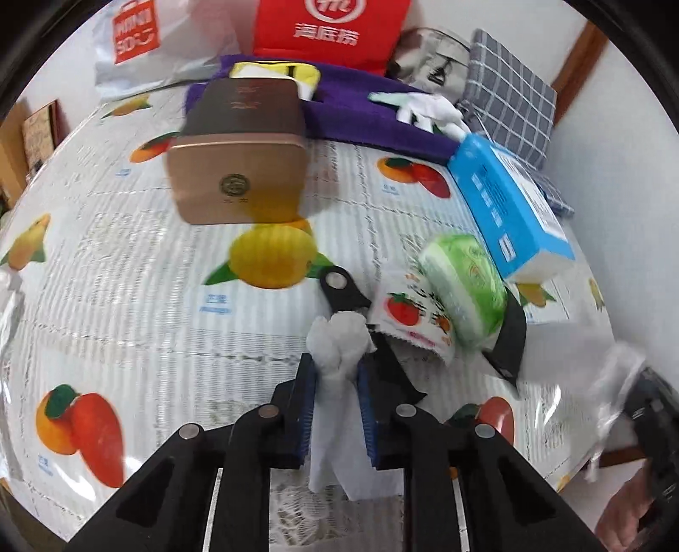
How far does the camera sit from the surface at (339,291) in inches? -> 5.9 inches
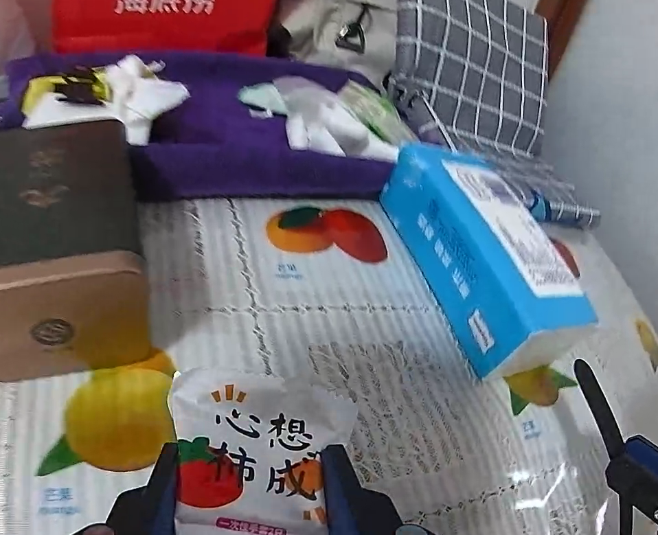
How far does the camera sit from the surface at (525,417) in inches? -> 8.9 inches
